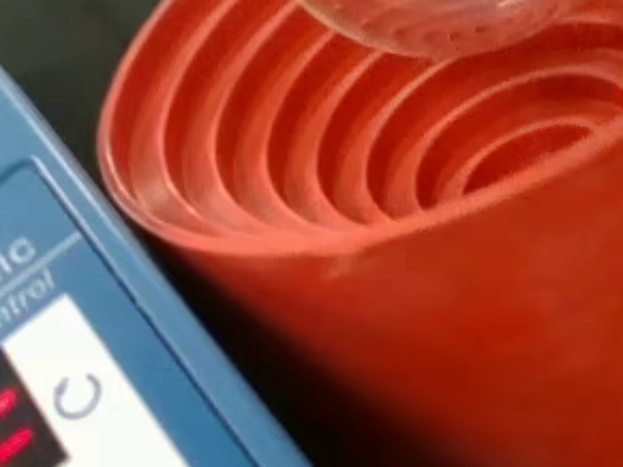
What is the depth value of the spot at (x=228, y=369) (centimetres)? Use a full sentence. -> The distance from the camera to the spot at (x=228, y=369) is 12.2 centimetres.
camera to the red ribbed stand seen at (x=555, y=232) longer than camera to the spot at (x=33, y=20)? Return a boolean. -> false
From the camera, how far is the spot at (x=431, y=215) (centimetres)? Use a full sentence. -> From the viewpoint of this photo, the spot at (x=431, y=215) is 12.1 centimetres away.
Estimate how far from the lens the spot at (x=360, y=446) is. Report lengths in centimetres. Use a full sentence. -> The z-distance from the camera to the spot at (x=360, y=446) is 15.0 centimetres.
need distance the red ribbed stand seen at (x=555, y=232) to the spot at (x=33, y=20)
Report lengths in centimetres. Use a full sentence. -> The spot at (x=33, y=20) lies at a distance from the red ribbed stand seen at (x=555, y=232) of about 24.1 centimetres.
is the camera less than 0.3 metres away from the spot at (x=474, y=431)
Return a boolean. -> true
